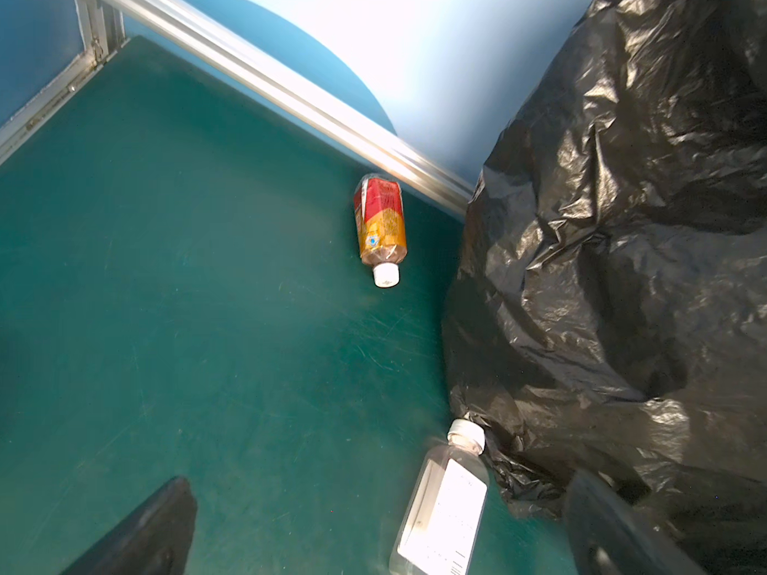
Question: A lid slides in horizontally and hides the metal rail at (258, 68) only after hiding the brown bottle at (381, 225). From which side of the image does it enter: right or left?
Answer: Right

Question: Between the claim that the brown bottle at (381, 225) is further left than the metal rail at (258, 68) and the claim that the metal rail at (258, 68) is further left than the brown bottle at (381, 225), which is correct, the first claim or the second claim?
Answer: The second claim

